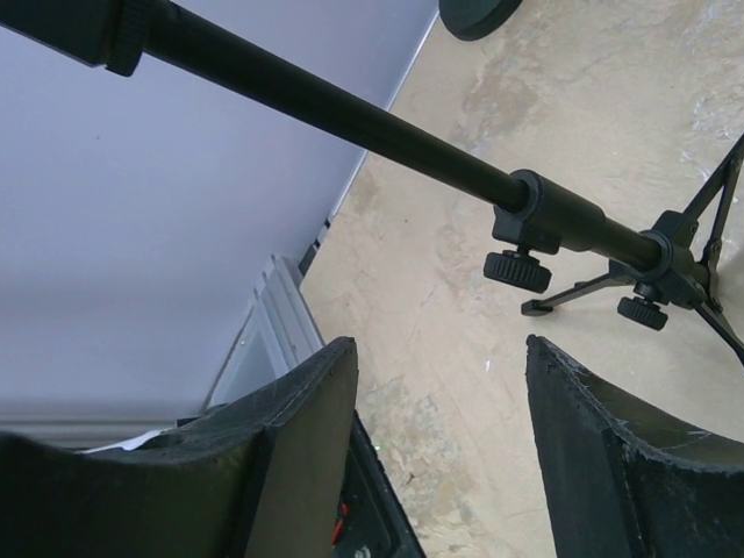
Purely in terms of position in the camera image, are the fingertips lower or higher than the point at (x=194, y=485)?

higher

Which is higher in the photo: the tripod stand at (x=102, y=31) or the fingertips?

the tripod stand at (x=102, y=31)

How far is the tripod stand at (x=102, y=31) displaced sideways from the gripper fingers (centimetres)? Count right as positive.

-5

